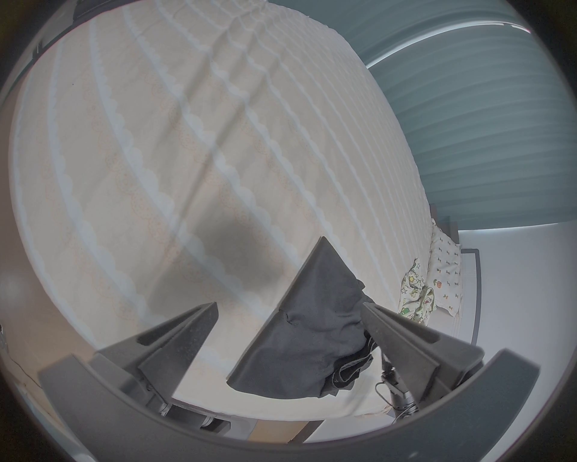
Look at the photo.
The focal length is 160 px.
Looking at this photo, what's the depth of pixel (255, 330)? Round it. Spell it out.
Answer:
sixteen centimetres
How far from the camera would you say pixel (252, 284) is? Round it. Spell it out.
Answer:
seventeen centimetres
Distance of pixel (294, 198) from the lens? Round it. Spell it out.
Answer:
twenty-one centimetres
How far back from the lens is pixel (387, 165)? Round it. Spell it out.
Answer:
forty-five centimetres
